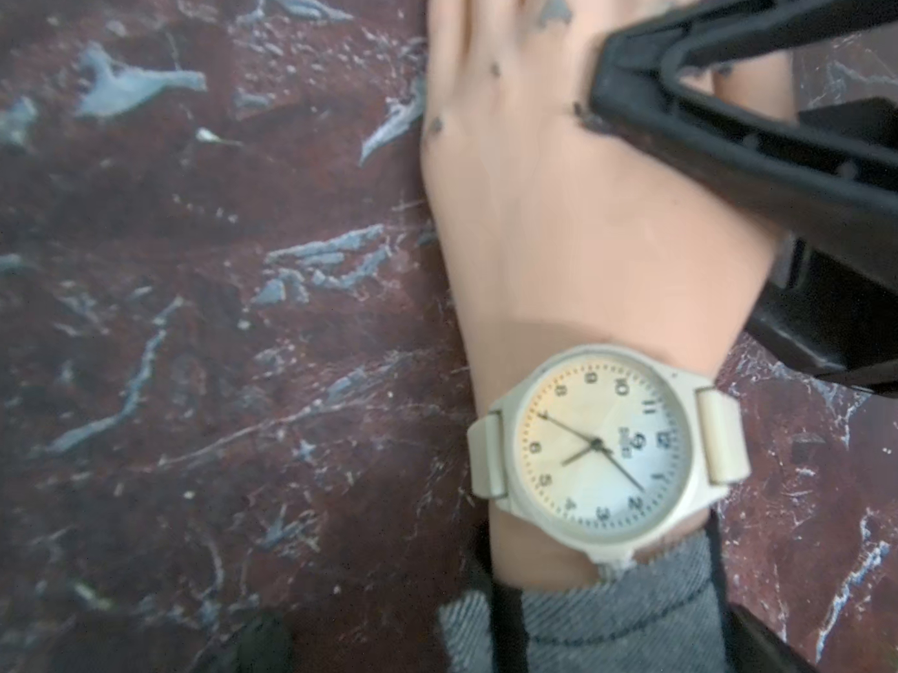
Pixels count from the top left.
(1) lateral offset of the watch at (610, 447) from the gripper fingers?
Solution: Just about 2.0 cm right.
